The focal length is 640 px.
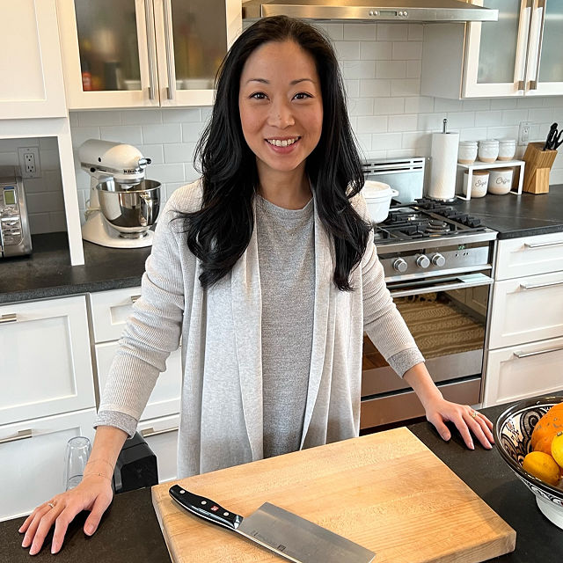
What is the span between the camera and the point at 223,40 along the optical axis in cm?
246

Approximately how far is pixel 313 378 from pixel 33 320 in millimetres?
1242

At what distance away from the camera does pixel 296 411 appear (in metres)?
1.34

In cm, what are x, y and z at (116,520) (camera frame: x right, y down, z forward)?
(-26, 38, 102)

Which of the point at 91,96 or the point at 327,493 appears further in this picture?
the point at 91,96

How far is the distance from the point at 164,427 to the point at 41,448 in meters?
0.45

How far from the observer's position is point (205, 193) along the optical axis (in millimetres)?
1274

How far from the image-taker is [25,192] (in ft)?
8.84

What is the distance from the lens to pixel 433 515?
99cm

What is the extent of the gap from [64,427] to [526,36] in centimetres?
260

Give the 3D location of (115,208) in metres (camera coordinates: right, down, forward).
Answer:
(-0.63, -0.28, 2.46)

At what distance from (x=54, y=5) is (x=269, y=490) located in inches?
68.9

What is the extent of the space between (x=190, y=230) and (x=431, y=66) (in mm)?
2309

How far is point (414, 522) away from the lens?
3.20 feet

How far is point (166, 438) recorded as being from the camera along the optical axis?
2.52 metres

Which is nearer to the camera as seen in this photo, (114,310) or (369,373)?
(114,310)

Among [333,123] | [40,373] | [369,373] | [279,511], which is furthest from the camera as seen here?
[369,373]

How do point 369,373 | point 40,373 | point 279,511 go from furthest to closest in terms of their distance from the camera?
1. point 369,373
2. point 40,373
3. point 279,511

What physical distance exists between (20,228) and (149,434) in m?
0.91

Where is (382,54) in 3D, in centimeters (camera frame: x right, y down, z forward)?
(49, -110, 312)

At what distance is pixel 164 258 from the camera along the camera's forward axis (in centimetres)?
125

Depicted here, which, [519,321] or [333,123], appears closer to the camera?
[333,123]

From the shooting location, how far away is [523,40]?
2.96 meters
